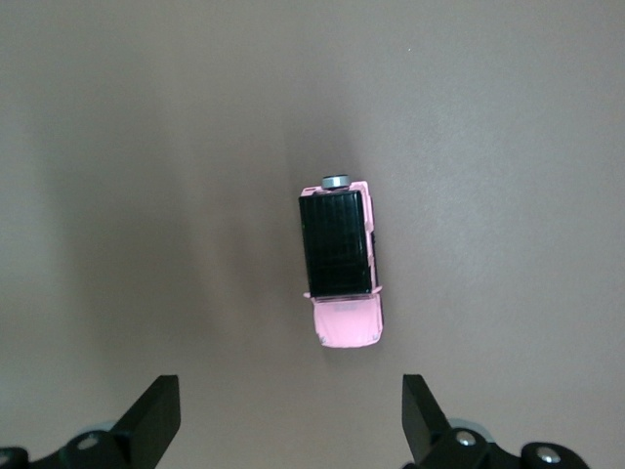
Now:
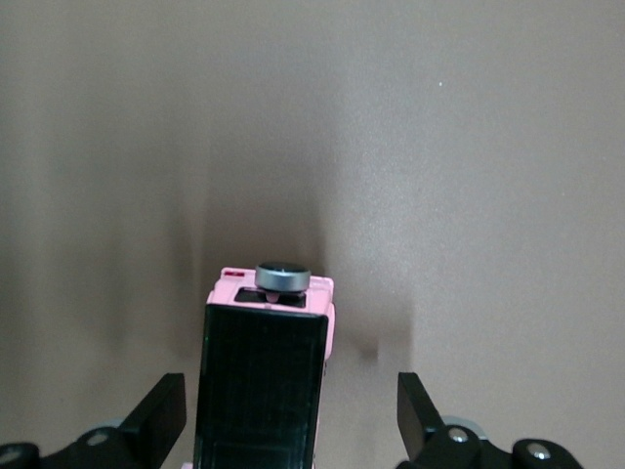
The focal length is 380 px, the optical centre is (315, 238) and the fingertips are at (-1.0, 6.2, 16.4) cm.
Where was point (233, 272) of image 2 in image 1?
[310, 189]
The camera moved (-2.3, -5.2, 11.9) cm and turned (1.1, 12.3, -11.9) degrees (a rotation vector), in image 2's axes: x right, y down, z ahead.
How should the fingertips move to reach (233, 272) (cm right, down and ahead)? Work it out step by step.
Match in image 1: (310, 189)
Lens distortion: small
With the camera's turn undone = (310, 189) rotated by (-1.1, -12.3, 11.9) degrees = (237, 187)
Disparity in y = 187 - 272 = -85 px
Pixels from centre = 187 - 238 = -51 px
Depth = (focal length × move down - pixels from centre × move ahead) / disparity = (380 × (-5.2) - (-51) × 11.9) / (-85) = (-1976 - (-606.9)) / (-85) = -1369.1 / (-85) = 16.1 cm
Right of the camera = (x - centre x) × depth / focal length = (233 - 315) × 16.1 / 380 = -3.5 cm
Down from the camera = (y - centre y) × depth / focal length = (272 - 238) × 16.1 / 380 = 1.4 cm
From the fingertips = (right, down, depth) - fingertips = (-3.5, 1.4, 16.1) - (-1.0, 6.2, 16.4) = (-2.5, -4.8, -0.3) cm
If I closed now, would that point be between the fingertips? no
